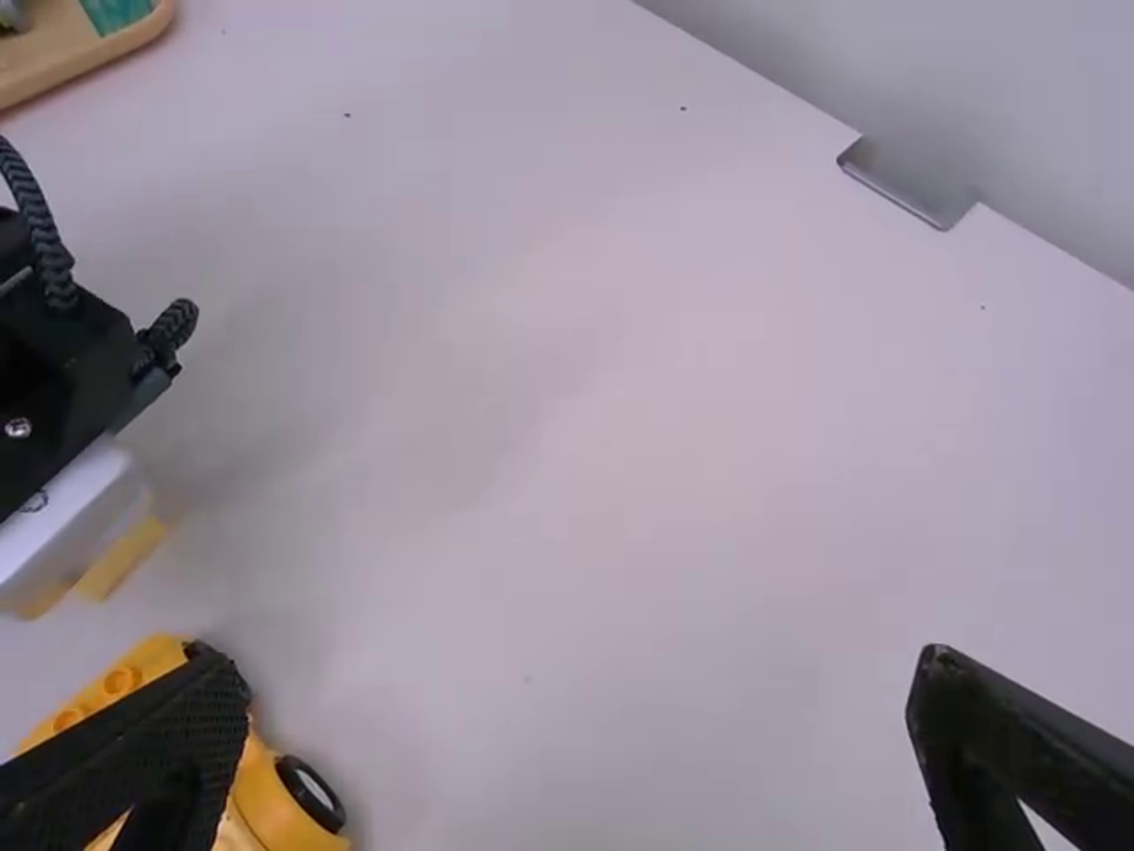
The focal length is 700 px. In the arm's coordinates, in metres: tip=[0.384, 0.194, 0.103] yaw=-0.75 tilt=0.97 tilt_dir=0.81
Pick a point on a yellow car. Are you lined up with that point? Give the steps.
Yellow car: at (280, 805)
Going straight down, the gripper lands at: (569, 765)
Offset right in the picture: about -0.077 m
Offset up in the picture: about -0.013 m
Picture right, in the arm's axes = (cos(yaw), sin(yaw)) = (cos(-0.75), sin(-0.75)) = (0.732, -0.682)
Picture up, in the arm's axes = (-sin(yaw), cos(yaw)) = (0.682, 0.732)
Move = offset right * picture right + offset up * picture up = -0.077 * (0.732, -0.682) + (-0.013) * (0.682, 0.732) = (-0.065, 0.043) m
Target = tip + move = (0.384, 0.194) + (-0.065, 0.043) = (0.319, 0.237) m
Length of the move = sqrt((-0.065)^2 + 0.043^2) = 0.078 m
Lined up (within 0.02 m)? 0.078 >= 0.02, so no
